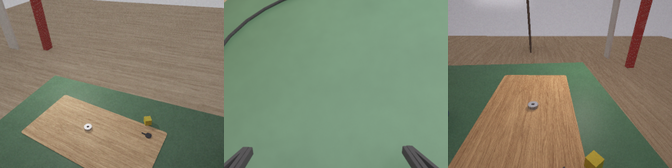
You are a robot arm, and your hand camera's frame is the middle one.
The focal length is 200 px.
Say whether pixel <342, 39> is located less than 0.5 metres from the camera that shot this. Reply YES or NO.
YES

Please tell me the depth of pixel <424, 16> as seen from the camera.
approx. 0.188 metres

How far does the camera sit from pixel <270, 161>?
approx. 0.131 metres

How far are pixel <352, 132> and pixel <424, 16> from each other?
approx. 0.129 metres

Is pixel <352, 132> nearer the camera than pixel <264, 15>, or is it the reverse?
pixel <352, 132>

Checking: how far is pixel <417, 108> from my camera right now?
approx. 0.138 metres

